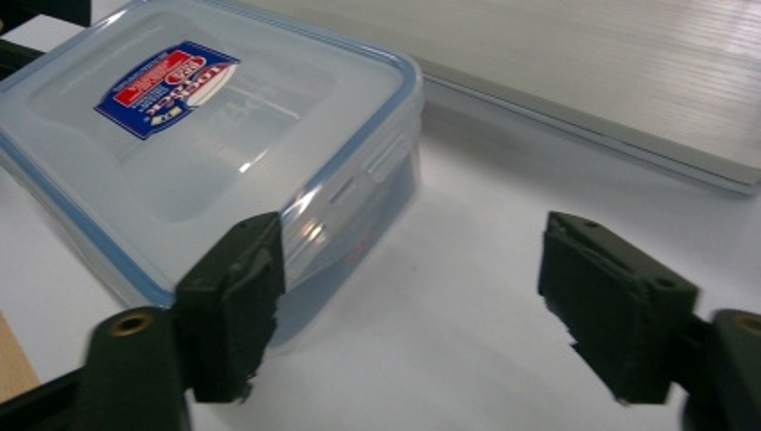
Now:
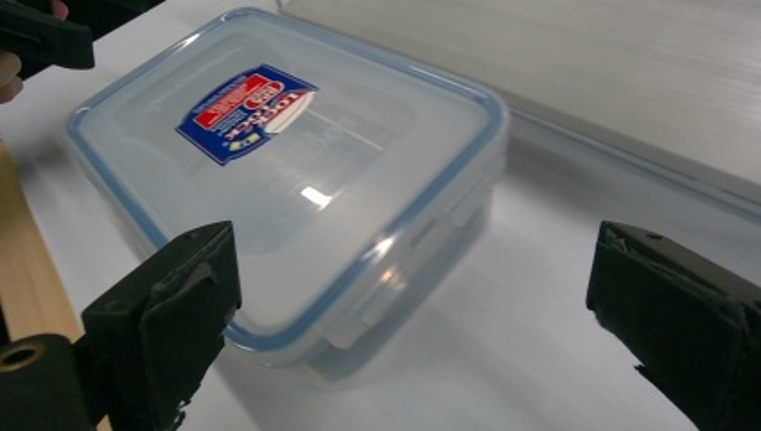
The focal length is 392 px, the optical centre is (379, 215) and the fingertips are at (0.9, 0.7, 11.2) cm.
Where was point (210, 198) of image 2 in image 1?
[132, 172]
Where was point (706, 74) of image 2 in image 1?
[610, 40]
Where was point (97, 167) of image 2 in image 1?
[11, 153]
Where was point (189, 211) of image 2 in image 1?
[110, 185]
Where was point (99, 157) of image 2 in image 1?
[12, 141]
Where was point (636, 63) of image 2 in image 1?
[549, 32]
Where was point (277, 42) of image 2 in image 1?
[199, 19]
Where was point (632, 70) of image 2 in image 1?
[545, 38]
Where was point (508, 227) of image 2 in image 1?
[439, 190]
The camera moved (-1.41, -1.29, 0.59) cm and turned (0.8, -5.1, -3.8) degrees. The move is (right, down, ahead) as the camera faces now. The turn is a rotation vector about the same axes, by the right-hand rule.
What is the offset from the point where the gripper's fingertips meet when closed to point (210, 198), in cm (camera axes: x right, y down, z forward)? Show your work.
Match in image 1: (132, 172)
Lens distortion: small
With the camera's turn undone = (132, 172) rotated by (-0.8, 5.1, 3.8) degrees = (182, 165)
Shift in y = 165 - 198 = -33 px
Pixels from centre = 165 - 215 = -50 px
Depth = (focal length · move down - pixels from centre · move ahead) / shift = (392 · (-1.29) - (-50) · 0.59) / (-33) = (-505.68 - (-29.5)) / (-33) = -476.18 / (-33) = 14.4 cm
Right of the camera = (x - centre x) · depth / focal length = (210 - 379) · 14.4 / 392 = -6.2 cm
Down from the camera = (y - centre y) · depth / focal length = (198 - 215) · 14.4 / 392 = -0.6 cm
From the fingertips = (right, down, depth) - fingertips = (-6.2, -0.6, 14.4) - (0.9, 0.7, 11.2) = (-7.1, -1.3, 3.2) cm
Is that point where the fingertips would close? no
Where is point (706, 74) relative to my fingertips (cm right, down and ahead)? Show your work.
Match in image 1: (610, 40)
Lens distortion: small
With the camera's turn undone = (610, 40) rotated by (-0.8, 5.1, 3.8) degrees = (670, 54)
Shift in x = 670 - 706 = -36 px
Pixels from centre = 670 - 379 = 291 px
Depth = (focal length · move right - pixels from centre · move ahead) / shift = (392 · (-1.41) - 291 · 0.59) / (-36) = (-552.72 - 171.69) / (-36) = -724.41 / (-36) = 20.1 cm
Right of the camera ≈ 16.9 cm
Down from the camera ≈ -7.3 cm
From the fingertips = (right, down, depth) - fingertips = (16.9, -7.3, 20.1) - (0.9, 0.7, 11.2) = (16.0, -8.0, 8.9) cm
Is that point where the fingertips would close? no
